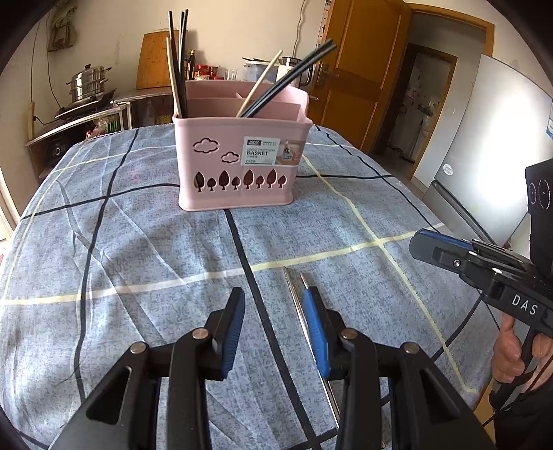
The basket at pixel 237,163 vs point 185,406: how much deeper into the scene is the first (cm)? Format: JSON
Answer:
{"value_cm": 17.1}
Point 291,114 vs the table at pixel 103,243: how much deeper into the scene is the first (cm)? Format: JSON
Answer:
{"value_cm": 5.5}
What's the range from the camera to point 221,255 (cm)? Format: JSON
Answer:
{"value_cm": 19.5}
What is the depth value of point 306,263 (cm)? Format: JSON
Answer:
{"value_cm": 20.7}
the depth at point 406,136 (cm)? Format: JSON
Answer:
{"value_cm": 288.4}
